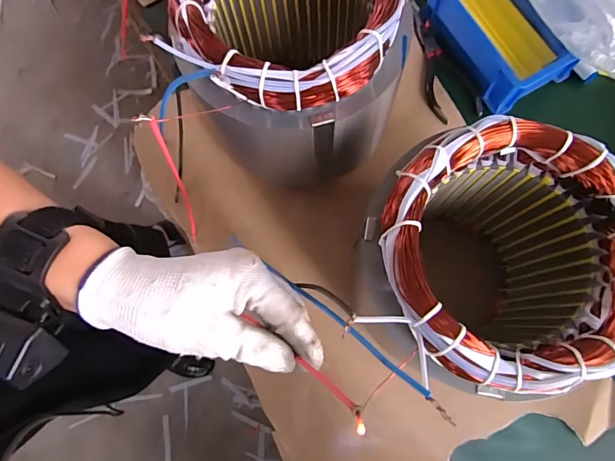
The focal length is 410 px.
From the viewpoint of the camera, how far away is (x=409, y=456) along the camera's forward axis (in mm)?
333

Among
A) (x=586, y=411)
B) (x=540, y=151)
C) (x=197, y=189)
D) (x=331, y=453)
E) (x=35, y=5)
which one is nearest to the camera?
(x=540, y=151)

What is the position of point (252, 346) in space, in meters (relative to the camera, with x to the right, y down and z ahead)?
(-0.031, 0.066, 0.239)

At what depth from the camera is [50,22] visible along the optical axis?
1.46 metres

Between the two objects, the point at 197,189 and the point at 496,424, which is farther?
the point at 197,189

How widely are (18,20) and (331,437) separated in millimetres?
1740

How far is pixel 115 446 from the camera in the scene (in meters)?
1.11

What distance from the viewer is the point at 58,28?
1462 millimetres

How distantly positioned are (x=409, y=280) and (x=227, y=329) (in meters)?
0.10

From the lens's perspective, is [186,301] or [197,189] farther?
[197,189]

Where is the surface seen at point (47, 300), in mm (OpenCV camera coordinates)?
(-149, 40, 245)

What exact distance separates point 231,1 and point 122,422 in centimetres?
111.8

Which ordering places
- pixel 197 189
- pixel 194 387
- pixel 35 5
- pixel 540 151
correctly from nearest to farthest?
pixel 540 151
pixel 197 189
pixel 194 387
pixel 35 5

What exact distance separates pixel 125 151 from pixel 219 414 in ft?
2.64

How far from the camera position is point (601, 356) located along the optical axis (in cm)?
18.4

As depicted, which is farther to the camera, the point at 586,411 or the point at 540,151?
the point at 586,411

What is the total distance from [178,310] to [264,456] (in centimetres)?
100.7

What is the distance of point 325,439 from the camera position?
37.6cm

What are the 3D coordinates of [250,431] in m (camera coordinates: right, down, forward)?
(-0.146, 0.523, 1.085)

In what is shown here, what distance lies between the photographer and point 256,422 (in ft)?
3.57

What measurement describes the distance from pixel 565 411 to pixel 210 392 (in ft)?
3.12

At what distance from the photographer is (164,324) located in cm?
22.7

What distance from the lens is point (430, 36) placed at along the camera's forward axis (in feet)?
1.35
